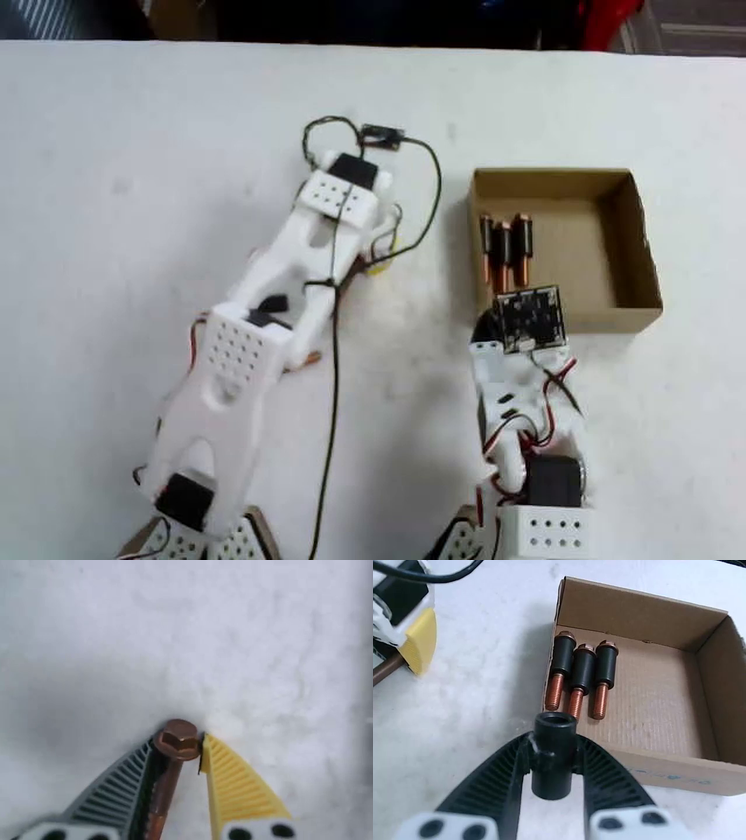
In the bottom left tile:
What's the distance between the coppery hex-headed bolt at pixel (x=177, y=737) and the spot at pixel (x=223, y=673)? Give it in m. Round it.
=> about 0.03 m
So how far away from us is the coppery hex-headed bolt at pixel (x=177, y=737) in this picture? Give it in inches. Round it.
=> about 4 in
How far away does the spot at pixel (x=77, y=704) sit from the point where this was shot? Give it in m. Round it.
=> about 0.11 m
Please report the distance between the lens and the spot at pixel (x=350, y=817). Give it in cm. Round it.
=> about 14 cm
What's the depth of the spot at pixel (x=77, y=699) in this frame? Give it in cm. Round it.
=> about 11 cm
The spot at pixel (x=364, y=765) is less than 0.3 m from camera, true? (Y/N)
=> Y
